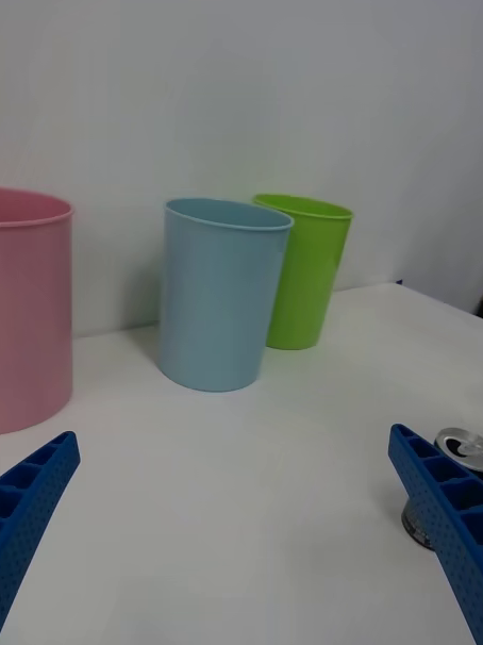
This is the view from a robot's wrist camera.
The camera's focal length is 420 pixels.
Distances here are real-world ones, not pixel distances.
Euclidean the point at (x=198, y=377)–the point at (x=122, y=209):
24.6 cm
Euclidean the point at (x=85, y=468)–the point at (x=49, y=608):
12.3 cm
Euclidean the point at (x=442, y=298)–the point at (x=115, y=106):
109.8 cm
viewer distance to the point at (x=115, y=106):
49.5 cm
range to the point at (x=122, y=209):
55.6 cm
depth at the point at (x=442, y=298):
126.7 cm
